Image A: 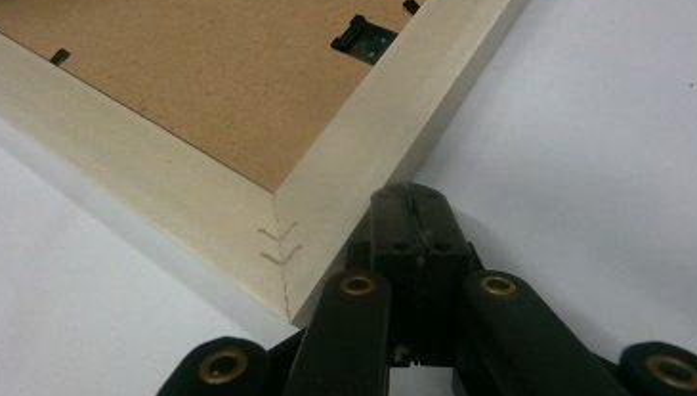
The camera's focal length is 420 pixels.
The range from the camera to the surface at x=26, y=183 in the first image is 14 centimeters.
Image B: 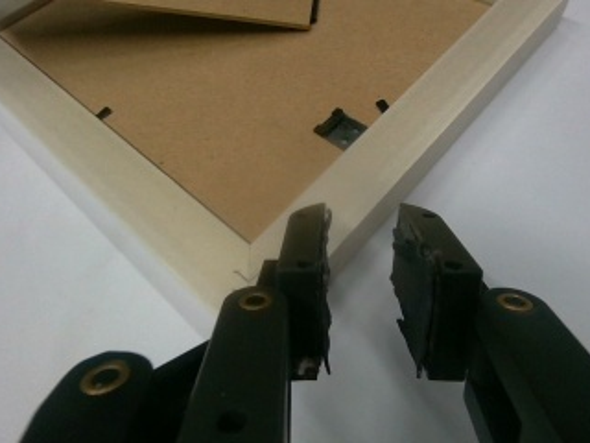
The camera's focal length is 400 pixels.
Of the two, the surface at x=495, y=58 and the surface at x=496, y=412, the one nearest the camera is the surface at x=496, y=412.
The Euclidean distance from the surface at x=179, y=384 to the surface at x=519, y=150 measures 15 centimeters.
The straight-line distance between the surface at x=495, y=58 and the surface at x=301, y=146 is 8 centimeters.
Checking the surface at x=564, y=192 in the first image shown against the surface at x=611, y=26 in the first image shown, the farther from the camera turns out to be the surface at x=611, y=26 in the first image shown.
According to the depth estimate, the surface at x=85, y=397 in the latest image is 6 centimeters from the camera.
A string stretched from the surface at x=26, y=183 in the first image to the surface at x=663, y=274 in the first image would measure 19 centimeters.
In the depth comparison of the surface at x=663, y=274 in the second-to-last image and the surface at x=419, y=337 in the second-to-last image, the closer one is the surface at x=419, y=337 in the second-to-last image.
